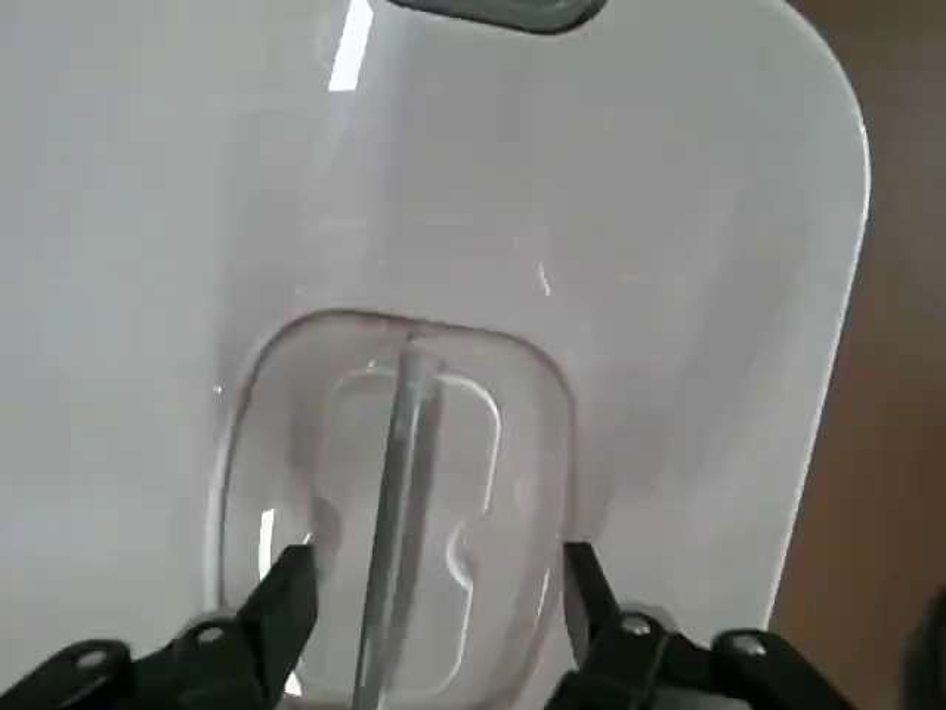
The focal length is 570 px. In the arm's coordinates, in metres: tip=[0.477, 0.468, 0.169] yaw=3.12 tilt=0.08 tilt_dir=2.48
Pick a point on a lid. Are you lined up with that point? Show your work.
Lid: pixel (399, 443)
Where the gripper would land: (443, 548)
Gap right in the image: about -0.012 m
Gap up in the image: about 0.032 m
Image right, in the arm's axes = (cos(yaw), sin(yaw)) = (cos(3.12), sin(3.12)) = (-1.000, 0.022)
Image up, in the arm's axes = (-sin(yaw), cos(yaw)) = (-0.022, -1.000)
Move = gap right * image right + gap up * image up = -0.012 * (-1.000, 0.022) + 0.032 * (-0.022, -1.000) = (0.011, -0.032) m
Goal = tip + move = (0.477, 0.468) + (0.011, -0.032) = (0.488, 0.436) m
Distance to move = sqrt(0.011^2 + (-0.032)^2) = 0.034 m
Lined up (within 0.02 m)? 0.034 >= 0.02, so no
